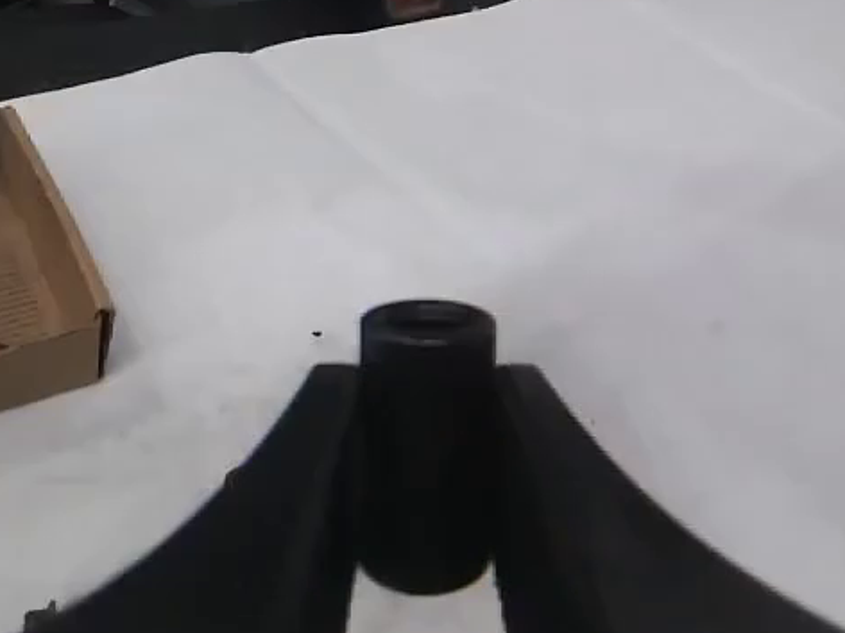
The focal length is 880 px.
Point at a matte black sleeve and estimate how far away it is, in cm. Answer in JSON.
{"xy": [425, 474], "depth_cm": 10.7}
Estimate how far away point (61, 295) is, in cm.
38.1
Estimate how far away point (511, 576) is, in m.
0.10
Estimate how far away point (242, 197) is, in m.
0.48
